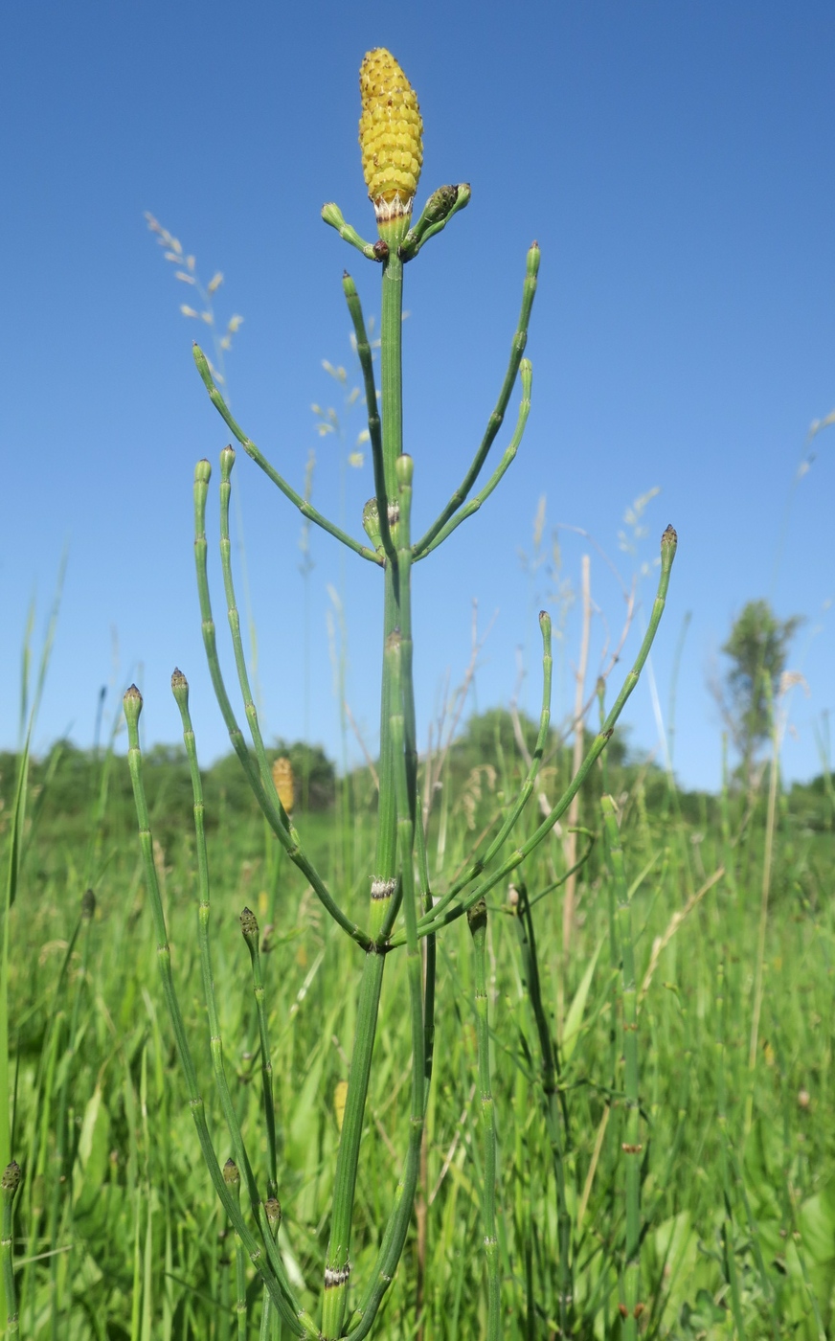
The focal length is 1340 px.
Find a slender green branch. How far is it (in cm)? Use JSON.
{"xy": [629, 1070], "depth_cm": 21.5}
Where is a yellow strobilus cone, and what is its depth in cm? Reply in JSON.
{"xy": [389, 134], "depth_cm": 17.1}
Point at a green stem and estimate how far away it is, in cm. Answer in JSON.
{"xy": [210, 992], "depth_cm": 16.6}
